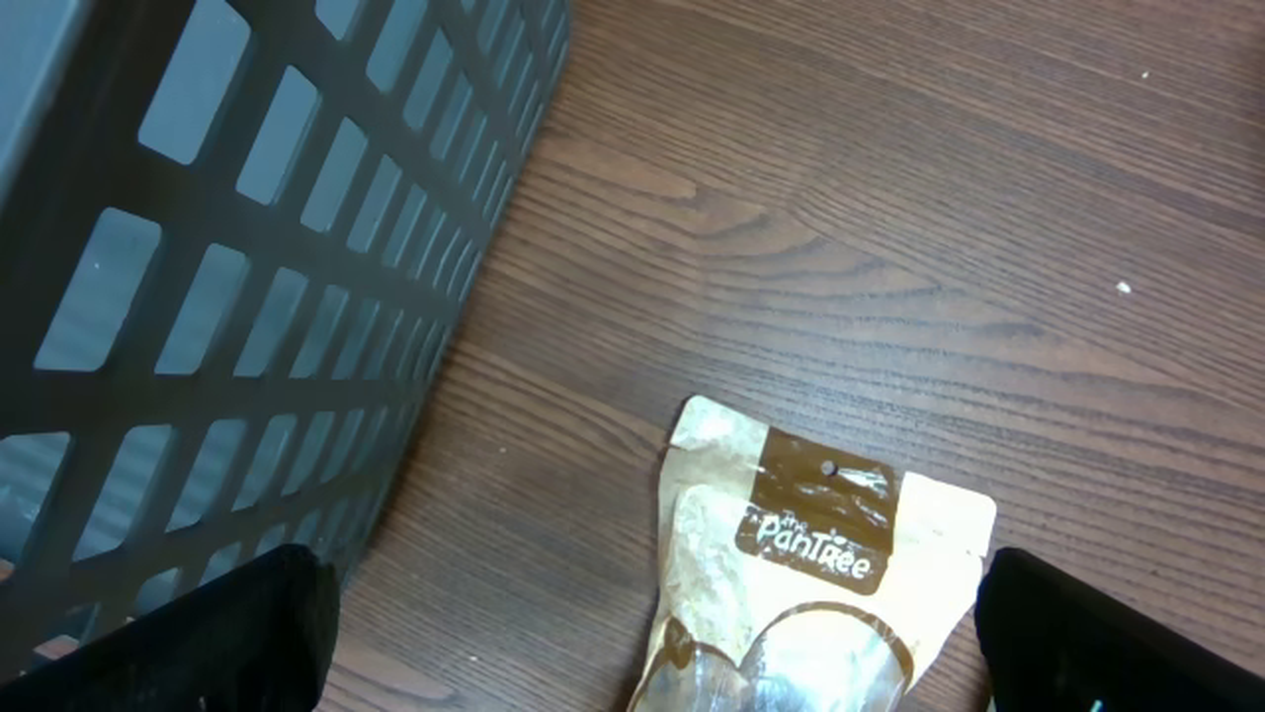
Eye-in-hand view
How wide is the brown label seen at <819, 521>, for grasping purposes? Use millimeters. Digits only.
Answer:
69
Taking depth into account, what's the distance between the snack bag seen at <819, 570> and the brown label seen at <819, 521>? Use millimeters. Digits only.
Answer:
23
